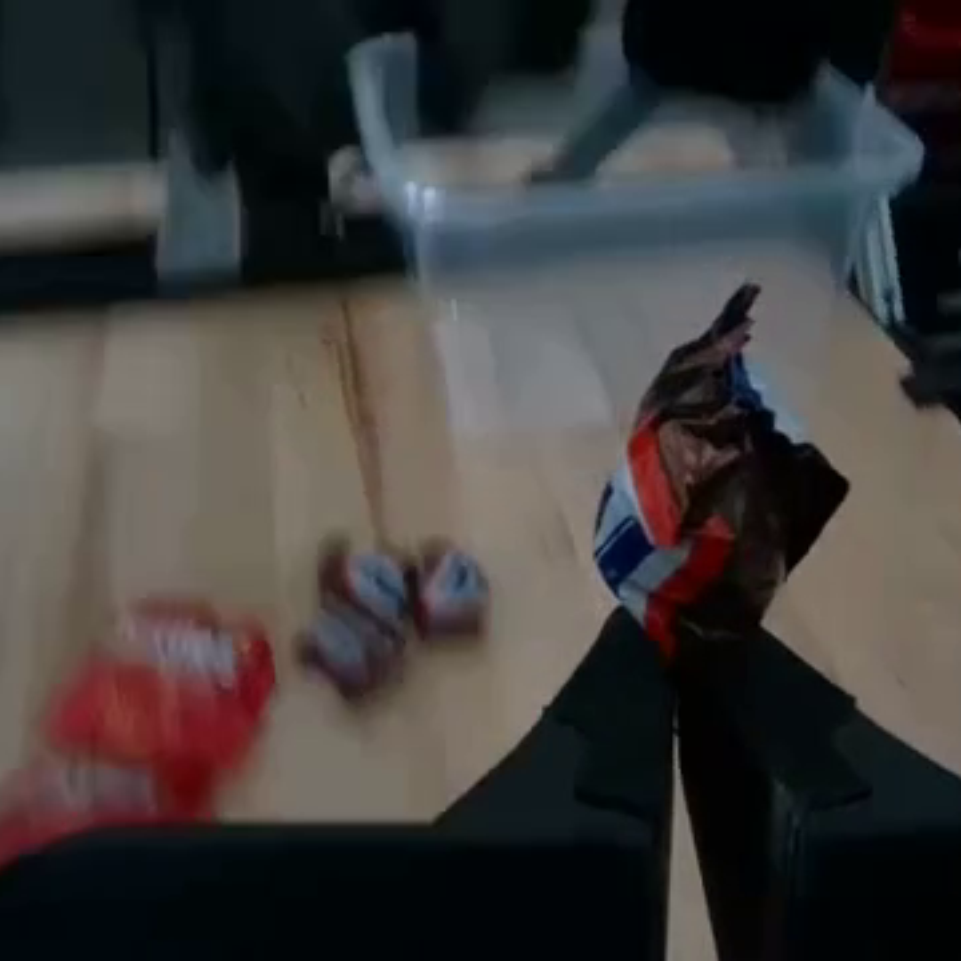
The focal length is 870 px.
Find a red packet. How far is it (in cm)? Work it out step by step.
Location: (161, 703)
Edge pixels: (87, 663), (261, 715)
Apparent size = √((261 − 87)² + (715 − 663)²) = 182 px
Actual size ≈ 7.4 cm
Depth = focal length × actual size / apparent size = 870 × 7.4 / 182 = 35.4 cm
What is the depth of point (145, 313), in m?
0.539
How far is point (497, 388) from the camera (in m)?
0.504
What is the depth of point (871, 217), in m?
0.420
